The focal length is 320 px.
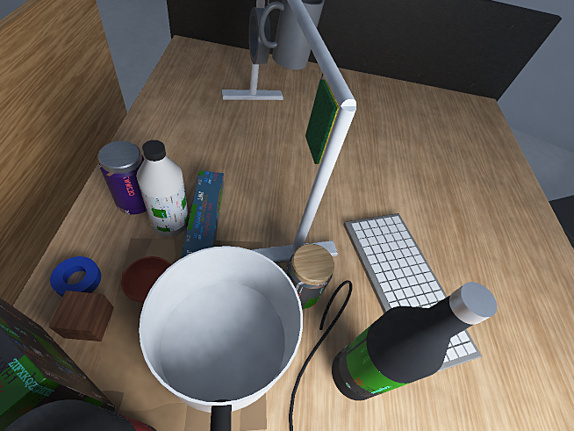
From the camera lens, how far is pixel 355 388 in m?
0.434

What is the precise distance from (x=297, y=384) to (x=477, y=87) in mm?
1068

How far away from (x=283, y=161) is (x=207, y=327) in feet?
1.329

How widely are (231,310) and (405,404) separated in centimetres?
30.2

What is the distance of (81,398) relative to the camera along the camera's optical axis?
1.060 ft

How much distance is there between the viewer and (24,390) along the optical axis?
247mm

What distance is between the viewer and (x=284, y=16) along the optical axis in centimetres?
54.6

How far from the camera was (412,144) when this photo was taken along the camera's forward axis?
86.7 centimetres

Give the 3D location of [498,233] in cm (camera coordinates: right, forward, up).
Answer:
(47.2, 72.5, -4.0)

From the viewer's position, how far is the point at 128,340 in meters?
0.474

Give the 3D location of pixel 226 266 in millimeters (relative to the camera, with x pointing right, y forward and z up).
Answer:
(-95, 502, -79)

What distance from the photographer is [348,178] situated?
0.751 meters

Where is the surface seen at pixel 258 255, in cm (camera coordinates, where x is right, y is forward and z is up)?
(-4.1, 46.2, -5.7)

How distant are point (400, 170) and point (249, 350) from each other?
21.79 inches

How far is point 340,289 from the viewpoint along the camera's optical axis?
0.576 m

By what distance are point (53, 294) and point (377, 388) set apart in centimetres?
49.0

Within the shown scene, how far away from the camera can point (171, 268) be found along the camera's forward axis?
0.430m

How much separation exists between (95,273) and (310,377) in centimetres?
37.0

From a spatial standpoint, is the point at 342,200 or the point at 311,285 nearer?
the point at 311,285
